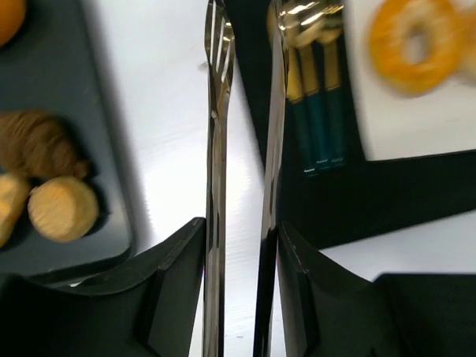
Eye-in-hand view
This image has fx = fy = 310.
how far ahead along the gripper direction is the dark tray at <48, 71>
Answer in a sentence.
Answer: Moving straight along its axis, the tool tip reaches the level of the dark tray at <48, 71> after 23.8 cm.
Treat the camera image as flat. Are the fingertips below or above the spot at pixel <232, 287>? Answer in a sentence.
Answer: The fingertips appear above the spot at pixel <232, 287> in the camera image.
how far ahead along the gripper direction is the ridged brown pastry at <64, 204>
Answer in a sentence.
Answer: Moving straight along its axis, the tool tip reaches the level of the ridged brown pastry at <64, 204> after 10.4 cm.
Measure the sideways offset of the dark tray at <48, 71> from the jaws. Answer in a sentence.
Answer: Lining my fingers up with the dark tray at <48, 71> takes a sideways move of 22.4 cm left.
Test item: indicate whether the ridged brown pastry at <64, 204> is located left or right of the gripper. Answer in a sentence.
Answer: To reach the ridged brown pastry at <64, 204>, the hand has to go left.
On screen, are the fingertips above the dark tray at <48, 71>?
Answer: No.
